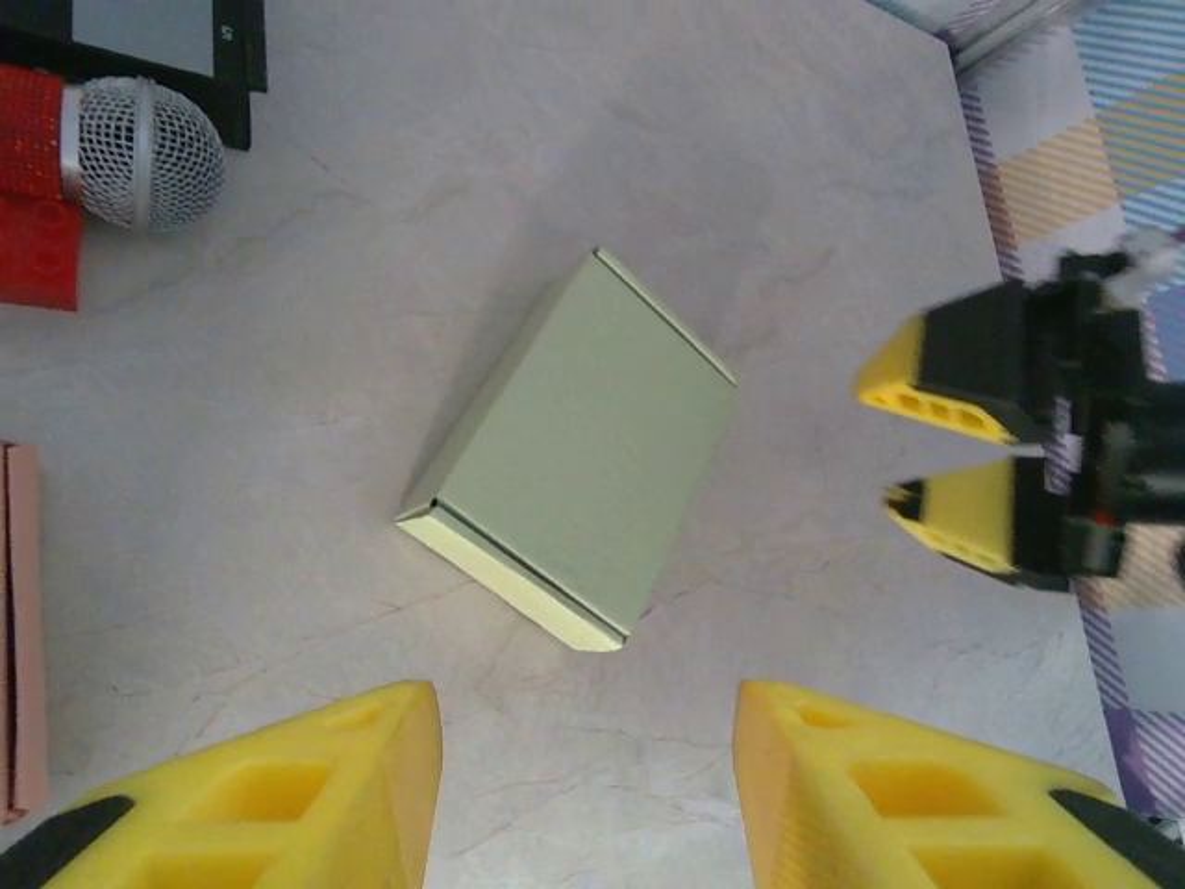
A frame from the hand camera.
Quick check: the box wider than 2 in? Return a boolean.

True

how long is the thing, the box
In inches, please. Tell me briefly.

That's around 6.1 in.

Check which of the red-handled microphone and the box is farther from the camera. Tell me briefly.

I'd go with the box.

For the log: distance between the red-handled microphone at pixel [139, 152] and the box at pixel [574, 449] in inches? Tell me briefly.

Estimated: 7.2 in.

